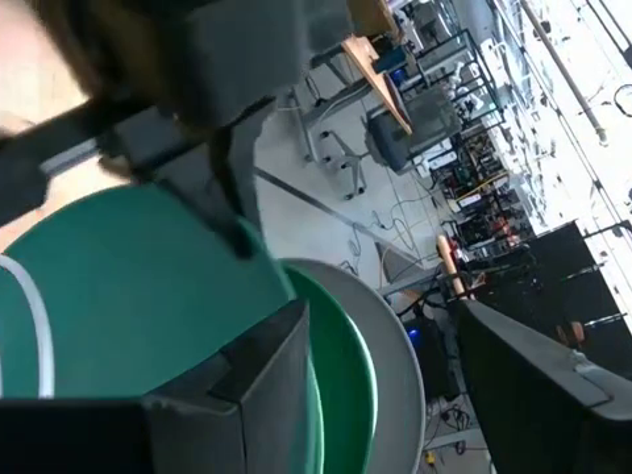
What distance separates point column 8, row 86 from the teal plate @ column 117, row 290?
0.340m.

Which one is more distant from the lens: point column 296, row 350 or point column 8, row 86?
Point column 8, row 86.

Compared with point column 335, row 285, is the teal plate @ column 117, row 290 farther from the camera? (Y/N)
N.

